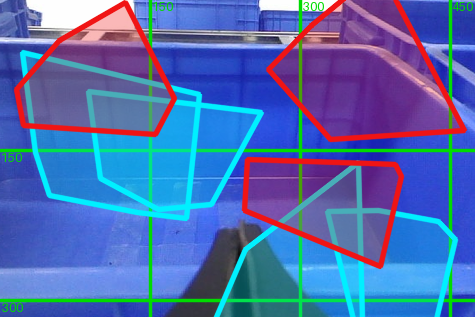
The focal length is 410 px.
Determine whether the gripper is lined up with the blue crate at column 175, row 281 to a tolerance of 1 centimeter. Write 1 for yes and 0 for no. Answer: 0
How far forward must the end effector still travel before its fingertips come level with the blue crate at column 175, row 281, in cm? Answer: 2
